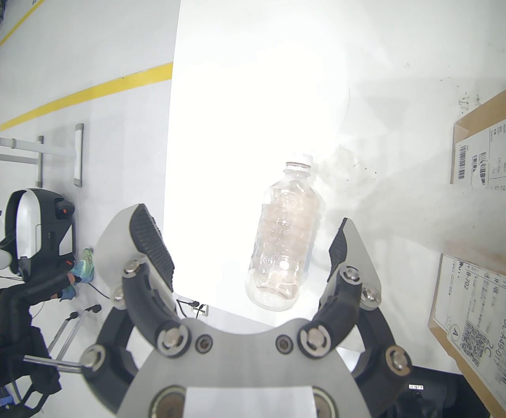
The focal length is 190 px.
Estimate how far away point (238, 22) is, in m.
0.27
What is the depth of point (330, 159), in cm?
23.8
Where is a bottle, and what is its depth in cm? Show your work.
Location: (290, 205)
Endpoints: (268, 309), (301, 154)
Apparent size = √((301 - 268)² + (309 - 154)²) = 158 px
Real size ≈ 18.2 cm
Depth = focal length · real size / apparent size = 190 · 18.2 / 158 = 21.9 cm
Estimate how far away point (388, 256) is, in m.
0.22
